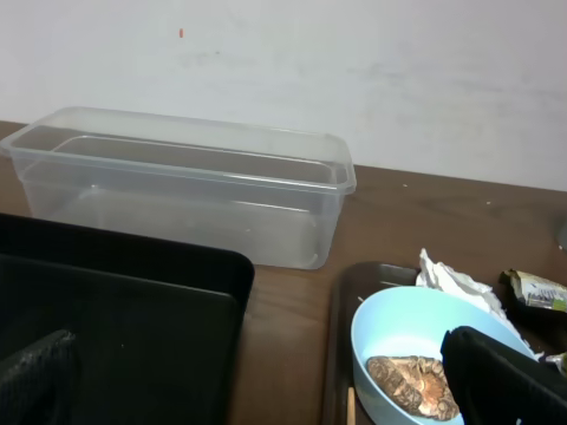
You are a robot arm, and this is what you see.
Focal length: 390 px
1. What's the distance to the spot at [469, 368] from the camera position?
Around 3.5 inches.
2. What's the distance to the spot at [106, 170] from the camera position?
Around 12.8 inches.
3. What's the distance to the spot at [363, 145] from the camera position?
Around 24.0 inches.
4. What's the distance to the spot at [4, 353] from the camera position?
Around 10.2 inches.
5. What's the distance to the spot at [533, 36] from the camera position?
Around 20.5 inches.
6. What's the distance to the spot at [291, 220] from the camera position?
Around 13.5 inches.
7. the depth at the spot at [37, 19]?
Around 21.4 inches.
